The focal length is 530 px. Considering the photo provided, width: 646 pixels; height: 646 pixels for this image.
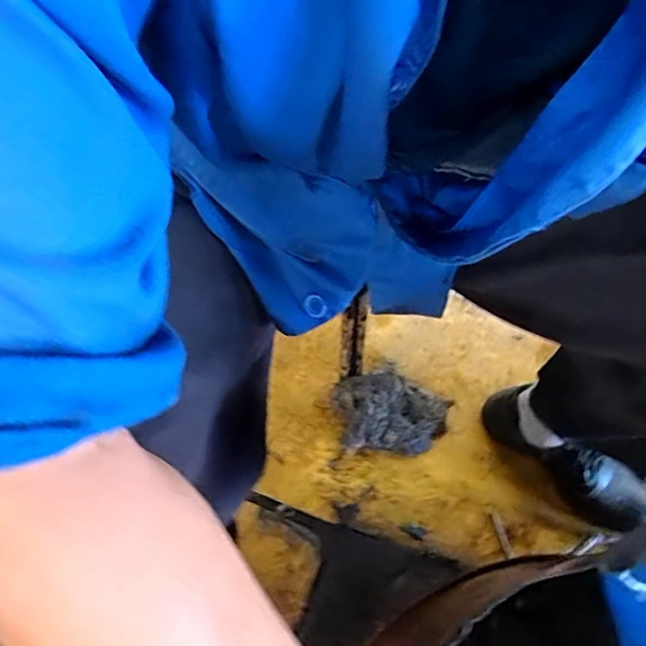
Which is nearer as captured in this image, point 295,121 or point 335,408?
point 295,121

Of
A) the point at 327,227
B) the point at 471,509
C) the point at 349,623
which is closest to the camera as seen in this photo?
the point at 327,227

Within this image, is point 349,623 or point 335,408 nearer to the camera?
point 349,623

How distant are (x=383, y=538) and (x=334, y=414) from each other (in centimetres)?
19.7

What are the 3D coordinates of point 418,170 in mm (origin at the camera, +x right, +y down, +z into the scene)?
(70, -112, 391)

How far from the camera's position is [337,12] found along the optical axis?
220 mm

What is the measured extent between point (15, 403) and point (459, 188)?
31.7 cm

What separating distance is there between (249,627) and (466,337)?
741 millimetres

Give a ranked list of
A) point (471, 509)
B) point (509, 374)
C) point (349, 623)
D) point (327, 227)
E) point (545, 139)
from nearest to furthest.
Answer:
point (545, 139), point (327, 227), point (349, 623), point (471, 509), point (509, 374)

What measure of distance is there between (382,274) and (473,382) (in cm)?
48.3

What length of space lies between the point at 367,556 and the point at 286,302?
44.1 cm

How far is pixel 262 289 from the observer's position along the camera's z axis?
0.452 metres

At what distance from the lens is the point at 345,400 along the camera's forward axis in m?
0.827

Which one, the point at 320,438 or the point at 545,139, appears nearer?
the point at 545,139

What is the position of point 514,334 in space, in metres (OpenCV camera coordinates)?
(0.334, 0.020, 0.933)

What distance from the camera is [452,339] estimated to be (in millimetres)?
916

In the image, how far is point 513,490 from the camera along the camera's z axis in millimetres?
803

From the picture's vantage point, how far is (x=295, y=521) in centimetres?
77.7

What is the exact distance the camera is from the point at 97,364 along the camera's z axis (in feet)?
0.612

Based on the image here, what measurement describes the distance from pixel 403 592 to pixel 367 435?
257mm

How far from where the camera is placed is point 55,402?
0.171 metres

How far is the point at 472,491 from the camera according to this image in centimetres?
81.3

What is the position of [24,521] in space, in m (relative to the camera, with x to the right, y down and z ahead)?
(-0.120, 0.080, 0.214)
